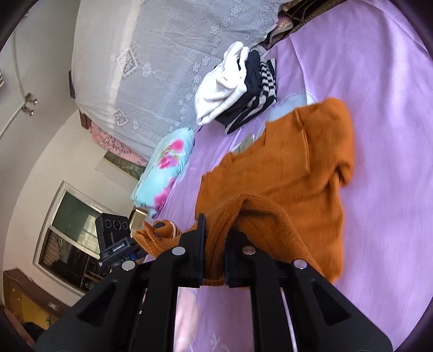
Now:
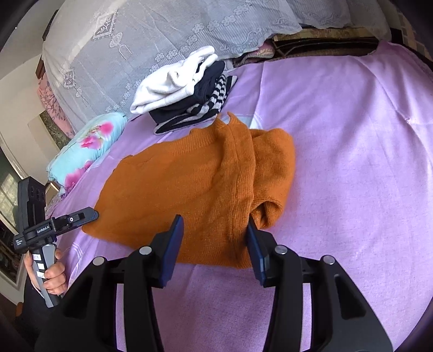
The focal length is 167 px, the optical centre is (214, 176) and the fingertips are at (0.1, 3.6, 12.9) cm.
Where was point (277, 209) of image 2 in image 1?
[349, 168]
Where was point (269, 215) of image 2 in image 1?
[344, 175]
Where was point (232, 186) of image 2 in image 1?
[309, 161]
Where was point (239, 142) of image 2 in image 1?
[304, 120]
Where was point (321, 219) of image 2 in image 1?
[385, 167]
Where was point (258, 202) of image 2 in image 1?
[333, 166]
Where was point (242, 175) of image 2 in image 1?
[314, 148]
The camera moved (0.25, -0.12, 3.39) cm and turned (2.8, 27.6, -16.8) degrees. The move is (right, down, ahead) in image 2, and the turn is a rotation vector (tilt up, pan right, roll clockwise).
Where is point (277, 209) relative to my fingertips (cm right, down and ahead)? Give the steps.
Match in image 1: (349, 168)
Lens distortion: too large to triangulate
Estimated depth ~ 12.7 cm
Right of the camera ~ 5.1 cm
Down from the camera ~ 2.6 cm
Offset = (right, down, depth) - fingertips = (5.1, 2.6, 12.7) - (0.1, 3.6, 12.9) = (5.0, -1.0, -0.2) cm
Between the fingers? maybe
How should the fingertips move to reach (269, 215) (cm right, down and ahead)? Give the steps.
Match in image 1: (344, 175)
Lens distortion: too large to triangulate
Estimated depth ~ 12.8 cm
Right of the camera ~ 4.5 cm
Down from the camera ~ 3.2 cm
Offset = (right, down, depth) - fingertips = (4.5, 3.2, 12.8) - (0.1, 3.6, 12.9) = (4.4, -0.4, -0.1) cm
Between the fingers? maybe
